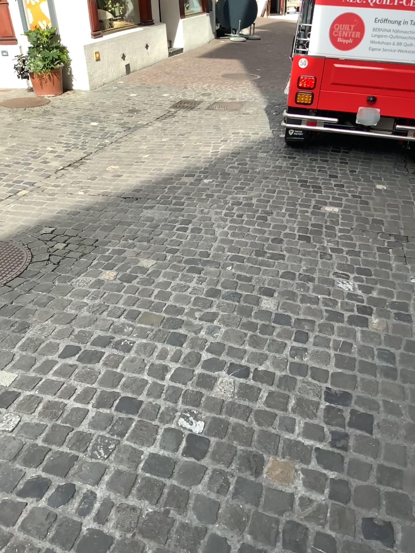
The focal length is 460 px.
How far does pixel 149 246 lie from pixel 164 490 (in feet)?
5.84

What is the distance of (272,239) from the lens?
315cm

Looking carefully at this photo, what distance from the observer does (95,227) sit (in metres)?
3.37

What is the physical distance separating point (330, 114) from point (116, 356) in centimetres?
314

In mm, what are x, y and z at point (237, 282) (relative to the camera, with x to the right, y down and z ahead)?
(182, 73, 2674)

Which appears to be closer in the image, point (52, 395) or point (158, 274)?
point (52, 395)

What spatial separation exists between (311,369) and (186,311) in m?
0.72

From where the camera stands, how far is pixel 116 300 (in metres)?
2.53

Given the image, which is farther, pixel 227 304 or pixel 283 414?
pixel 227 304

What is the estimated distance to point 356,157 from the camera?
474 centimetres

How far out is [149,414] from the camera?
184 centimetres

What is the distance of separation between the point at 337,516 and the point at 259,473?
284mm

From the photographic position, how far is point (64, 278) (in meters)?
2.74

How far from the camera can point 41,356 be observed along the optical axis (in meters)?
2.14

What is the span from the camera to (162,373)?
2035 millimetres

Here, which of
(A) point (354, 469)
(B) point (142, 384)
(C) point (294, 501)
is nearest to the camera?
(C) point (294, 501)

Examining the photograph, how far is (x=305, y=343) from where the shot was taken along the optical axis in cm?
223

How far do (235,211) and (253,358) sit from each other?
165 cm

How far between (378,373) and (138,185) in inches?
107

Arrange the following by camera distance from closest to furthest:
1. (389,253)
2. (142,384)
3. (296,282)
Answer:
1. (142,384)
2. (296,282)
3. (389,253)

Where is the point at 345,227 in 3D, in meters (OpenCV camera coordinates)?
(1.02, -0.32, 3.36)

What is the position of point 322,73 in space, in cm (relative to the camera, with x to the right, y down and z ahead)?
(102, -174, 405)

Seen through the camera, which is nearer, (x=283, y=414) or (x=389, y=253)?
(x=283, y=414)
